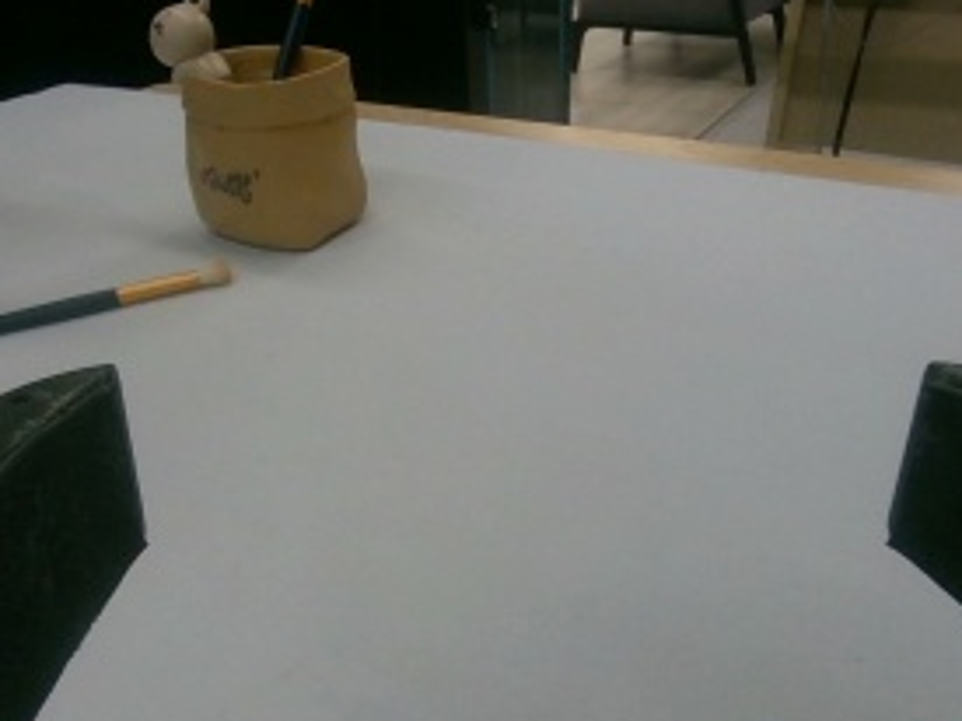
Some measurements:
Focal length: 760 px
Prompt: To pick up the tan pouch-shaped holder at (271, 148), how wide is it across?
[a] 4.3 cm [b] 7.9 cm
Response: b

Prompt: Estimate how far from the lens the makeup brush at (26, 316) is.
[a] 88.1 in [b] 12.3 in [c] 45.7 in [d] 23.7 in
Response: b

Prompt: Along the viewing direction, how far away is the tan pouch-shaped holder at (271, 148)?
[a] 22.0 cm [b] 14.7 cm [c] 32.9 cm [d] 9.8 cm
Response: c

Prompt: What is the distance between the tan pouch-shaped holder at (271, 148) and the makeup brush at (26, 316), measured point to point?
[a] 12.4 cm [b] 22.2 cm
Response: a

